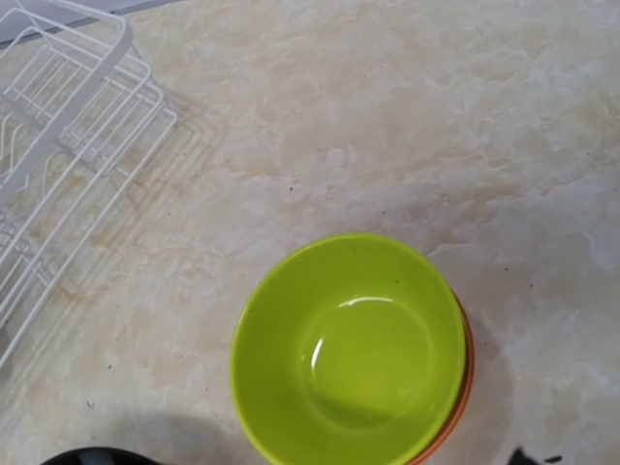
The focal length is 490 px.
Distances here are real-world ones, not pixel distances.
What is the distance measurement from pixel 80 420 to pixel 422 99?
33.9 centimetres

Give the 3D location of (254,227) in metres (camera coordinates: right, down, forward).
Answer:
(-0.036, -0.004, 0.344)

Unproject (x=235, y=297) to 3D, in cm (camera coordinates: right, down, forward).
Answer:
(-4.6, 4.4, 32.7)

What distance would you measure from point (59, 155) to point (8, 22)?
31.4 centimetres

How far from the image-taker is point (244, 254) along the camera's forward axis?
0.338 m

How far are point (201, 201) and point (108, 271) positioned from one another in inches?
3.71

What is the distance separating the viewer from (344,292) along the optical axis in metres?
0.259

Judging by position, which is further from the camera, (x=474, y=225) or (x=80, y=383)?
(x=80, y=383)

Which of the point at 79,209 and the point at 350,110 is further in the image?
the point at 79,209

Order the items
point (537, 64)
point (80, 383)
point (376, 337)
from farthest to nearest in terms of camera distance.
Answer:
point (80, 383)
point (537, 64)
point (376, 337)

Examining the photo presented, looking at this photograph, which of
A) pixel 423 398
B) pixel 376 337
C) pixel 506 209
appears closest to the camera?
pixel 423 398

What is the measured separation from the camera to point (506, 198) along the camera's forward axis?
0.291 m

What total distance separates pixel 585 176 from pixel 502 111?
2.81 inches

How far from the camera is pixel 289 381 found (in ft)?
0.825

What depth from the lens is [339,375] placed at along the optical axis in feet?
0.824

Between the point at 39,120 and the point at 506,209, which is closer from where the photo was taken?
the point at 506,209

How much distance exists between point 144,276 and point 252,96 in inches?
6.60

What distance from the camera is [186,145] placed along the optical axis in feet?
1.309

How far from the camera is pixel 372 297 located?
0.843ft

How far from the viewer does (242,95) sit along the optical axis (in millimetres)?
400

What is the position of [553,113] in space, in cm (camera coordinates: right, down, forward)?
(16.4, -7.9, 30.1)

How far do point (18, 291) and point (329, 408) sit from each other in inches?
12.38

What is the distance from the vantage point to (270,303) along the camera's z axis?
0.813 feet
